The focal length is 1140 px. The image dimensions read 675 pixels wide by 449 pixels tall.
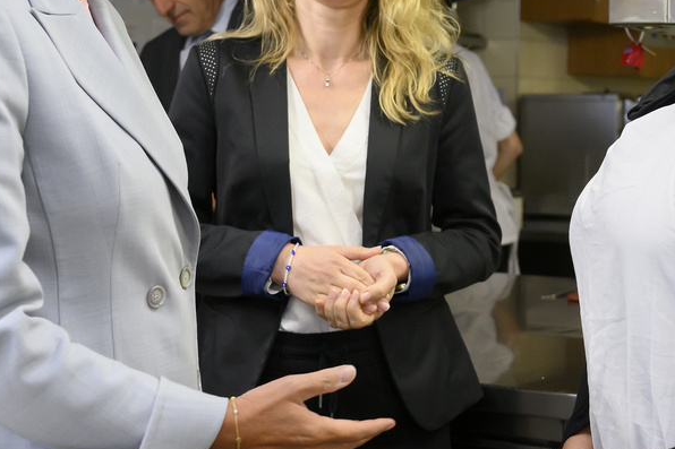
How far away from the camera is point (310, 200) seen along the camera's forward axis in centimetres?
179

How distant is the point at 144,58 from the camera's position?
340cm

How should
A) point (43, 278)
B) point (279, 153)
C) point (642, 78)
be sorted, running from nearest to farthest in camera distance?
point (43, 278) → point (279, 153) → point (642, 78)

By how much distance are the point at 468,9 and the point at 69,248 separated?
5.24m

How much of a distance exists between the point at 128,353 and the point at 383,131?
752 millimetres

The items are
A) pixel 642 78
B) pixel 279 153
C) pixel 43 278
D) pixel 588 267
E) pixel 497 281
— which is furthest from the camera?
pixel 642 78

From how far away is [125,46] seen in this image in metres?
1.25

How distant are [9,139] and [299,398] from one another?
1.22 feet

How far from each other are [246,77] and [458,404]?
2.02 ft

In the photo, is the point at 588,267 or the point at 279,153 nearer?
the point at 588,267

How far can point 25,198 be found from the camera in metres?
1.04

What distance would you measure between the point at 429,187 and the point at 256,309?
344 mm

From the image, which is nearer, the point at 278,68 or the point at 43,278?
the point at 43,278

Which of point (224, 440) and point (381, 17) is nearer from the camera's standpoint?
point (224, 440)

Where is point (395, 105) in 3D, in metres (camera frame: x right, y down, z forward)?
(0.09, -0.19, 1.81)

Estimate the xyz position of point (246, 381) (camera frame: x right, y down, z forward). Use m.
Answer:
(-0.13, 0.23, 1.72)

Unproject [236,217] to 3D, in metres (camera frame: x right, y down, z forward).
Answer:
(-0.16, -0.01, 1.82)

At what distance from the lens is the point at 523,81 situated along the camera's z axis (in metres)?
6.08

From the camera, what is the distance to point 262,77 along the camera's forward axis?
1828mm

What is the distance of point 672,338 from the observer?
122 centimetres

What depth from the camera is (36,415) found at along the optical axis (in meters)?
1.02

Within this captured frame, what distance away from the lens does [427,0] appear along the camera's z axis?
6.43ft

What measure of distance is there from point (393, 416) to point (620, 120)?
430 cm
